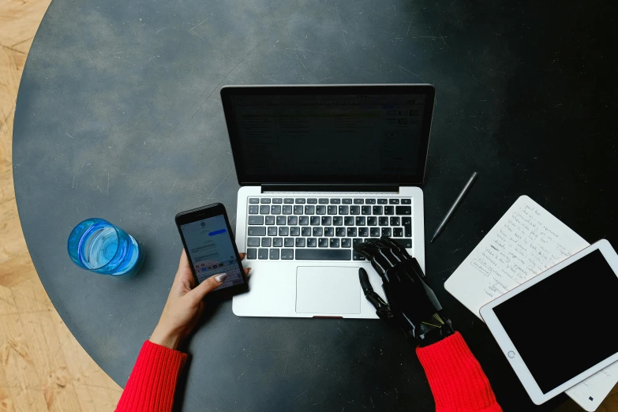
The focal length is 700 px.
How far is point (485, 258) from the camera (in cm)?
107.1
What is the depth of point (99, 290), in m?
1.09
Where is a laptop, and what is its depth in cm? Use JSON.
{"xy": [323, 189], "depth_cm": 110.5}
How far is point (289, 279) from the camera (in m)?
1.07
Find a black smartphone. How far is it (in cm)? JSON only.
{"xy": [211, 248], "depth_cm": 105.5}
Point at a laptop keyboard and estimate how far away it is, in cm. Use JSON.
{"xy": [322, 226], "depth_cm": 108.9}
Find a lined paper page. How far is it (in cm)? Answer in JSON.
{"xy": [512, 254], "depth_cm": 106.8}
